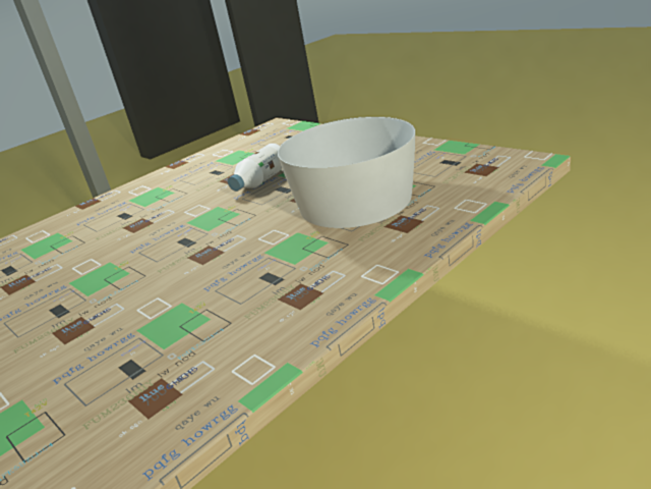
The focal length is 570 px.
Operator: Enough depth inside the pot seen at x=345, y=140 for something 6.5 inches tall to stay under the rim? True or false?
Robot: False.
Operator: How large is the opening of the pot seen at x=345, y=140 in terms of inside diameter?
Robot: Approx. 8.7 inches.
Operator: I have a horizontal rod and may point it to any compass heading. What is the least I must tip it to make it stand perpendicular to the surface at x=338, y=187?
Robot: Approx. 8 deg.
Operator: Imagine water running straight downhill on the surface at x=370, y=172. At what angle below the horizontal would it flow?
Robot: Approx. 83 deg.
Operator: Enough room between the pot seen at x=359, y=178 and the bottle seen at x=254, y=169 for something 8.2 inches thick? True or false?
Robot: False.
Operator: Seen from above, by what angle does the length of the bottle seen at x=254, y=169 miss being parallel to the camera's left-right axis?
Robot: Approx. 58 deg.
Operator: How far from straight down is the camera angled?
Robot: Approx. 62 deg.
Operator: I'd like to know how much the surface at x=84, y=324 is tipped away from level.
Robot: Approx. 0 deg.
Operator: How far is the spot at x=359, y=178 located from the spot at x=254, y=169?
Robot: Approx. 11.8 inches.
